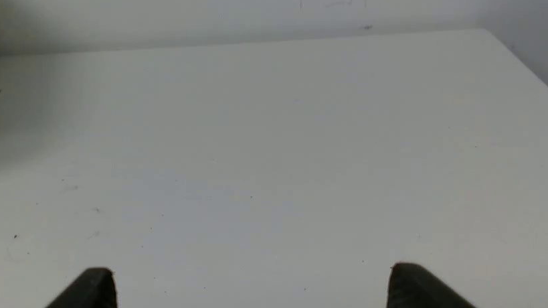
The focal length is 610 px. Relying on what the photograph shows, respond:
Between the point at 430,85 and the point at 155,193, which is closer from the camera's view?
the point at 155,193

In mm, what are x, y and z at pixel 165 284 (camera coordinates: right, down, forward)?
(-60, 72, 332)

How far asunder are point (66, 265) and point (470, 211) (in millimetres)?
244

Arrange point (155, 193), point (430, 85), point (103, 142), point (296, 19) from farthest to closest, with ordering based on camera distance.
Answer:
1. point (296, 19)
2. point (430, 85)
3. point (103, 142)
4. point (155, 193)

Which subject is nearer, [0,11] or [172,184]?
[172,184]

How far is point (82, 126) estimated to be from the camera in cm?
46.6

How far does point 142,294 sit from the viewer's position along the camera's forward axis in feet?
1.07

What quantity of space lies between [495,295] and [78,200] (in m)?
0.26

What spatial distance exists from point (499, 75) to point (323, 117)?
0.17 m

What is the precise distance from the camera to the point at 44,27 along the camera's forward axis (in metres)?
0.56

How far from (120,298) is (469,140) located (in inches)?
10.58

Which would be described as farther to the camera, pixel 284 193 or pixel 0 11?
pixel 0 11

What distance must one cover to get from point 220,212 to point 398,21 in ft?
1.05

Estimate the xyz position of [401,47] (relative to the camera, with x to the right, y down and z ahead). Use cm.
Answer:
(11.7, -9.9, 57.4)

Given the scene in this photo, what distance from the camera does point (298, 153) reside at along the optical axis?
0.43 metres

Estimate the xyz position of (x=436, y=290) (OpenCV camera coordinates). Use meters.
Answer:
(0.027, 0.023, 0.103)

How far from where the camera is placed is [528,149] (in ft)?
1.44

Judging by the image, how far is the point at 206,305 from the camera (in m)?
0.32

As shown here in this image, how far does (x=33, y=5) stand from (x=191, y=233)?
1.005 ft

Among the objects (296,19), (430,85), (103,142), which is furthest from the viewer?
(296,19)

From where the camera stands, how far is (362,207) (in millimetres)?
386

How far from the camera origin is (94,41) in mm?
570

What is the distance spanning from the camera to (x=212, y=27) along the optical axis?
0.58 meters
